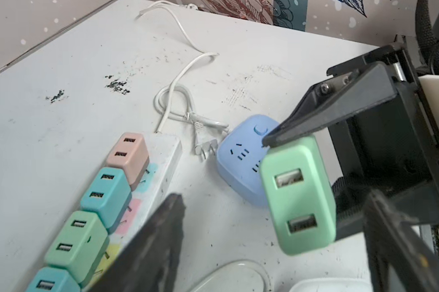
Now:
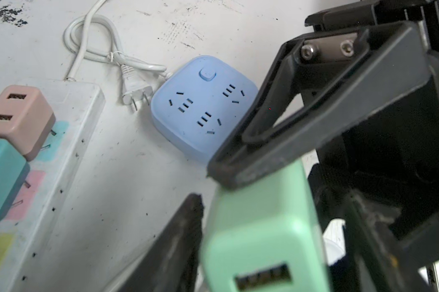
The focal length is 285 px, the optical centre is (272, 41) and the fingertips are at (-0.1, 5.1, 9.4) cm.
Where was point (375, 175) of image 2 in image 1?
[381, 178]
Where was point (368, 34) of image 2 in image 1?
[358, 71]
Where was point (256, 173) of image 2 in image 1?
[287, 137]
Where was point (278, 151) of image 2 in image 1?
[299, 127]
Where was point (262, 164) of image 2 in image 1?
[290, 133]
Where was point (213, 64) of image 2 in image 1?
[265, 121]
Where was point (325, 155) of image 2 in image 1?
[348, 170]
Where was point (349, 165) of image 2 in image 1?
[365, 175]
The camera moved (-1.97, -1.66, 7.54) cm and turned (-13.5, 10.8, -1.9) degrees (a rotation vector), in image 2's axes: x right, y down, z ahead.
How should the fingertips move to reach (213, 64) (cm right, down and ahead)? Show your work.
Same point in image 1: (265, 121)
Lens distortion: small, but non-square pixels can throw off triangulation
Depth by eye: about 34.1 cm
Right of the camera: about -7.1 cm
Down from the camera: about 2.6 cm
From the fingertips = (right, down, depth) - fingertips = (-7.1, 2.6, 34.1) - (-0.1, 5.1, 9.4) = (-7.0, -2.5, 24.7) cm
Between the fingers? no
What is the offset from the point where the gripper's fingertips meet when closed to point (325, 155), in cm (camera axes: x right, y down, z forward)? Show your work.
Same point in image 1: (348, 170)
Lens distortion: small
Corrected for the turn = (348, 170) rotated by (13.5, -10.8, 1.9) degrees = (286, 94)
Disparity in y = 94 - 155 = -61 px
Pixels from centre = 94 - 41 = 53 px
Depth = (focal length * move down - pixels from centre * move ahead) / disparity = (285 * (-1.66) - 53 * 7.54) / (-61) = (-473.1 - 399.62) / (-61) = -872.72 / (-61) = 14.3 cm
Right of the camera: about 2.7 cm
Down from the camera: about 5.3 cm
From the fingertips = (right, down, depth) - fingertips = (2.7, 5.3, 14.3) - (-0.1, 5.1, 9.4) = (2.8, 0.2, 4.9) cm
Between the fingers? no
